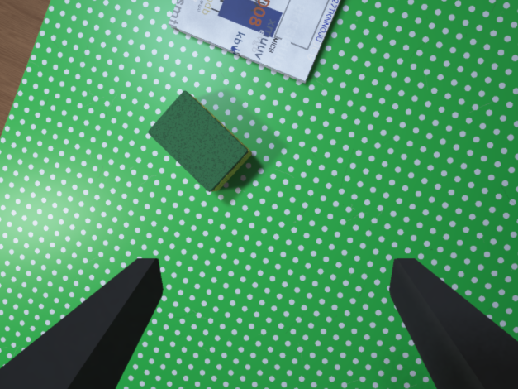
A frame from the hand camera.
to point at the book how must the gripper move in left right and up down
Answer:
0.8 inches left, then 4.4 inches up
If I wanted my jaws lined up with the sponge, how far would I slide sideways?
Answer:
3.7 inches left
Tool tip moves 6 inches along its heading. Still short of the sponge afterwards? Return a boolean.
Answer:
true
Please estimate how far the book lies ahead of the gripper tips along its pointing axis.
Answer:
around 14.2 inches
How far apart sideways are the gripper tips and the surface at (161,40), and in what direction?
Answer:
6.1 inches left
How far are the gripper fingertips from the surface at (316,319)?
Answer:
around 13.8 inches
The surface at (321,298): left or right of the hand?
Answer:
right
Does the hand have to go higher or lower in its camera image to point at the surface at (321,298)?
Answer:
down
